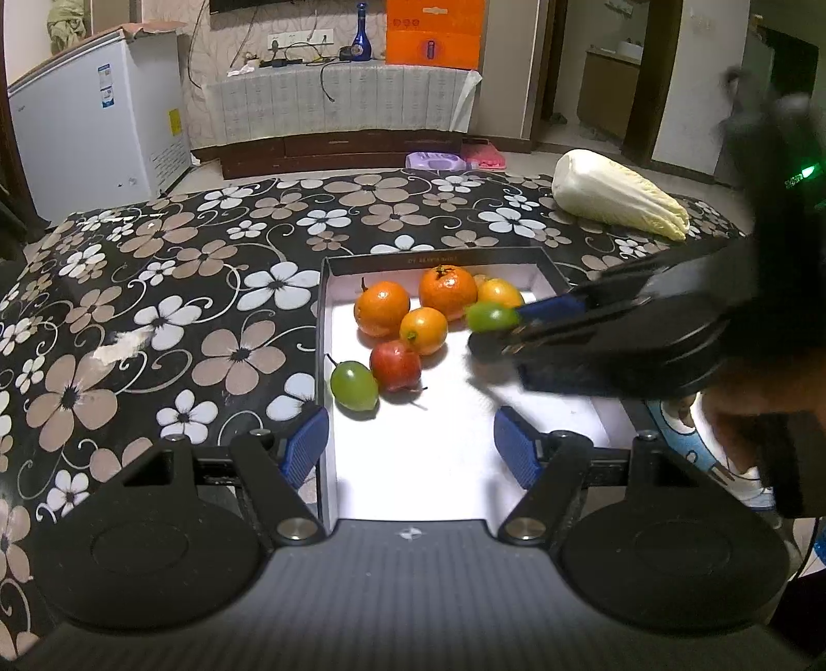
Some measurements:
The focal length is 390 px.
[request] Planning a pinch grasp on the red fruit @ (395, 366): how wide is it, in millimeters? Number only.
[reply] 30
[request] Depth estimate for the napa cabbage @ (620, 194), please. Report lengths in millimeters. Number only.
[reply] 398
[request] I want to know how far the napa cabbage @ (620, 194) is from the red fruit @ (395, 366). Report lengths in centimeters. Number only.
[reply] 36.2
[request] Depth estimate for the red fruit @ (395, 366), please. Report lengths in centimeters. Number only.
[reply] 22.2
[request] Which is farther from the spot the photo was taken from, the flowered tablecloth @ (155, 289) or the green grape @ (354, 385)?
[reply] flowered tablecloth
